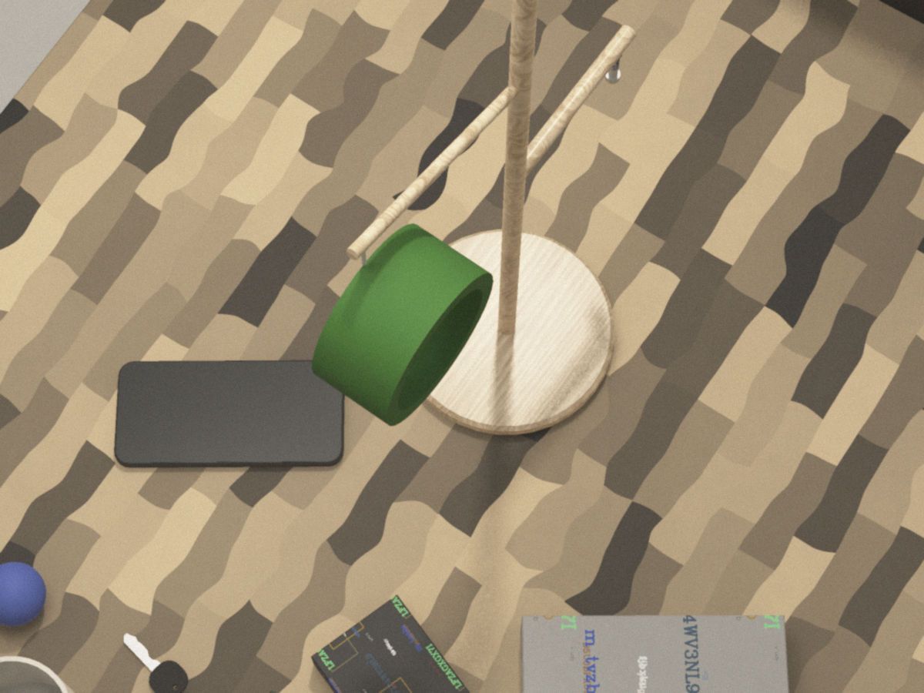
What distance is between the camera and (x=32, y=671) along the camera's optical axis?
1.290 metres

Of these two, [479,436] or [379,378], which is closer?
[379,378]

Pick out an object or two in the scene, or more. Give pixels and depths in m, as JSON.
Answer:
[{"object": "ball", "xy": [20, 594], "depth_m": 1.312}]

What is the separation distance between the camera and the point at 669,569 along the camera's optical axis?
1359 millimetres

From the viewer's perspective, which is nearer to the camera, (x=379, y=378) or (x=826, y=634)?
(x=379, y=378)

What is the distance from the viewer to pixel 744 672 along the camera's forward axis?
1.298 m

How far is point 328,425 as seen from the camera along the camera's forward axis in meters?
1.386

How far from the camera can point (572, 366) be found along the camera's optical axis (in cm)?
139.5

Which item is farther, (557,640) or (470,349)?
(470,349)

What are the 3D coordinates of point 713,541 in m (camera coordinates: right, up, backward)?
(0.173, -0.134, -1.366)

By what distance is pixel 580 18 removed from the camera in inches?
59.29

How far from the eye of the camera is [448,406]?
138.5cm

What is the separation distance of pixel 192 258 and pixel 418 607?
1.001 ft

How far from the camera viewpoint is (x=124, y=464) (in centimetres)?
137.8

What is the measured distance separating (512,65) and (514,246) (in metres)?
0.235

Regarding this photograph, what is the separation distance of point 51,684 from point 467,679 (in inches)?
10.93

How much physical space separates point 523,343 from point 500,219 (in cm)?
10.3

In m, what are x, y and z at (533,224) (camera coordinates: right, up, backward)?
(0.052, 0.089, -1.448)
